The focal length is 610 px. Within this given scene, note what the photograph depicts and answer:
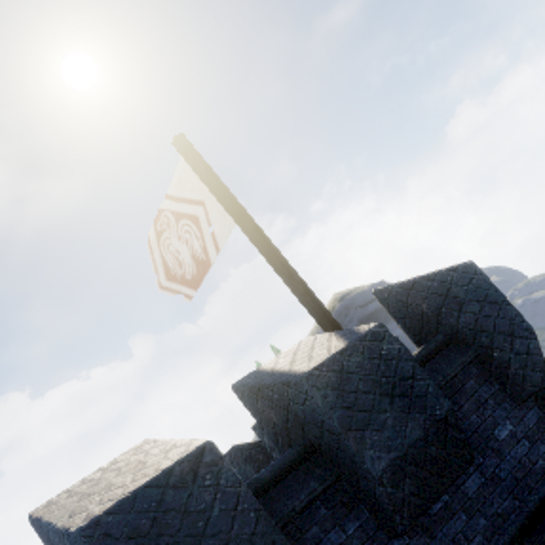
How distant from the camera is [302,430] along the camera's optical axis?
20.1 feet

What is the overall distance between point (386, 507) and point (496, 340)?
118 inches

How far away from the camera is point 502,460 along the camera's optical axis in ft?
22.5

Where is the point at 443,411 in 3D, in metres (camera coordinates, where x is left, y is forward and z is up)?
(-1.80, 6.26, -1.52)

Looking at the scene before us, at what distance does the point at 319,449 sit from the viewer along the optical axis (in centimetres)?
603

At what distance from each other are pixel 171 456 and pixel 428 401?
2.77 m

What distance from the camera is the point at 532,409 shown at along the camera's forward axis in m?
7.51

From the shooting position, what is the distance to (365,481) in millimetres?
5679

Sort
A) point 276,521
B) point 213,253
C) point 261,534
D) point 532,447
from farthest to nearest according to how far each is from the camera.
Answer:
point 213,253 → point 532,447 → point 276,521 → point 261,534

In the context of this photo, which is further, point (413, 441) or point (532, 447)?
point (532, 447)

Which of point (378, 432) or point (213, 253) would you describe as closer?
point (378, 432)

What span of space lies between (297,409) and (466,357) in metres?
2.58

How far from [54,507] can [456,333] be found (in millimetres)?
5164

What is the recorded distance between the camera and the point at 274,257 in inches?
348

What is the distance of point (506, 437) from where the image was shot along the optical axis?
7073mm

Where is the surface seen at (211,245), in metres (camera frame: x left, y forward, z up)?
(0.98, 9.89, 0.32)

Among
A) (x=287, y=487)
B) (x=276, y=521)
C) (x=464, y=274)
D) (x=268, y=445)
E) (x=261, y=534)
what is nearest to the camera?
(x=261, y=534)

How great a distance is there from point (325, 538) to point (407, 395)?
167 centimetres

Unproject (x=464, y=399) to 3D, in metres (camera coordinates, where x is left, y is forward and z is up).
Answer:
(-2.31, 7.17, -1.60)

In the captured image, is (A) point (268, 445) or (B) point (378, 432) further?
(A) point (268, 445)

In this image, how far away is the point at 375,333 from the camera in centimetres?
653

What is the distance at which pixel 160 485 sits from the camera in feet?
15.5

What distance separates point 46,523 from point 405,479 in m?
3.29
